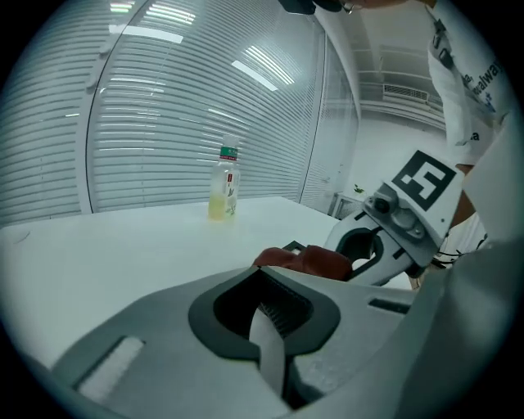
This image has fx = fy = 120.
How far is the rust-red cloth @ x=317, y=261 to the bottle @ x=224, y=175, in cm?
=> Around 25.0 cm, point to point.
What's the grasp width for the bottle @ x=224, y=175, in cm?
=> About 6.9 cm, judging by the image.
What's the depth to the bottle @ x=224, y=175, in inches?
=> Estimated at 10.7 in.
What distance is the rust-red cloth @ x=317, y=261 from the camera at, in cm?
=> That's 12.6 cm.
